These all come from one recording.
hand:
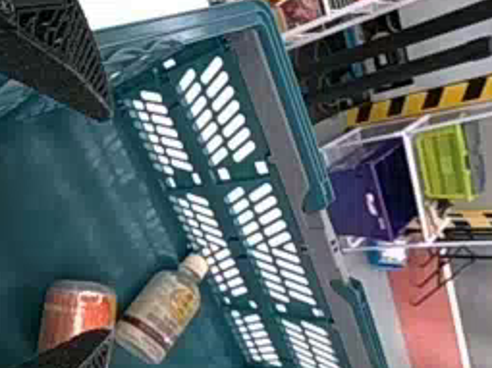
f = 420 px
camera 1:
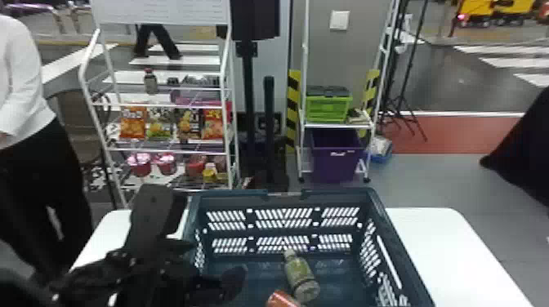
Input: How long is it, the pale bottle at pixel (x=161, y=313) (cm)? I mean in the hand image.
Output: 13.8 centimeters
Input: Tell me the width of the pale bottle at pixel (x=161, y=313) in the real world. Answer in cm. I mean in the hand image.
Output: 6.6 centimeters
